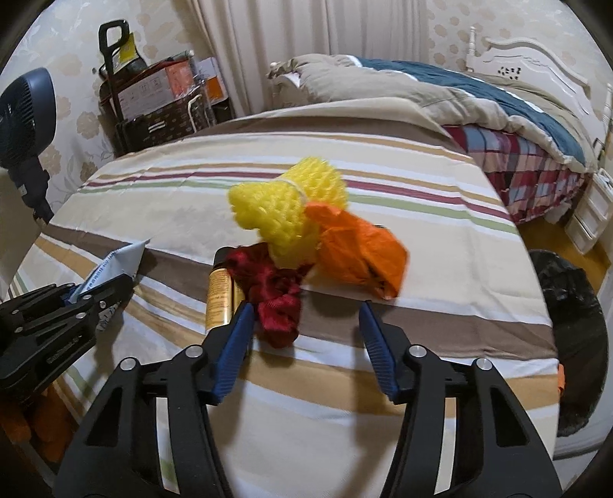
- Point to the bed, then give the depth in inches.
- [441, 92], 13.3 inches
